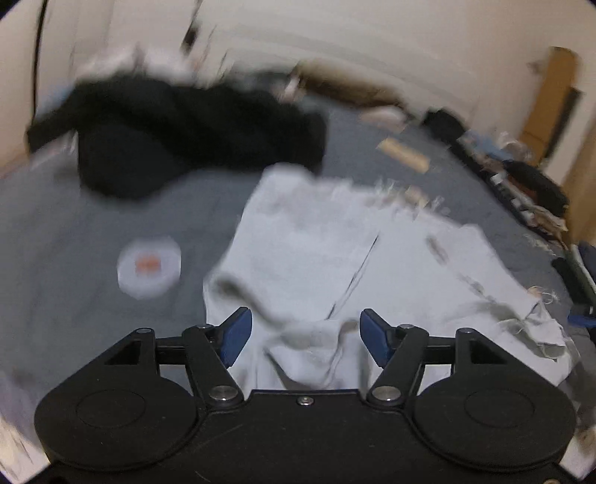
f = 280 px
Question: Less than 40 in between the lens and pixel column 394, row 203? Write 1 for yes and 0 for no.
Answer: 1

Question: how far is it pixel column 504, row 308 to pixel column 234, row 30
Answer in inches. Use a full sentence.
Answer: From pixel column 504, row 308 to pixel column 234, row 30 it is 77.3 in.

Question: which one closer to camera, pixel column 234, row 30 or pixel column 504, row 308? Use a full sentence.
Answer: The nearer to the camera, of pixel column 234, row 30 and pixel column 504, row 308, is pixel column 504, row 308.

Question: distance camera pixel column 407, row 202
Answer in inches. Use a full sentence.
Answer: From the lens, pixel column 407, row 202 is about 21.4 in away.

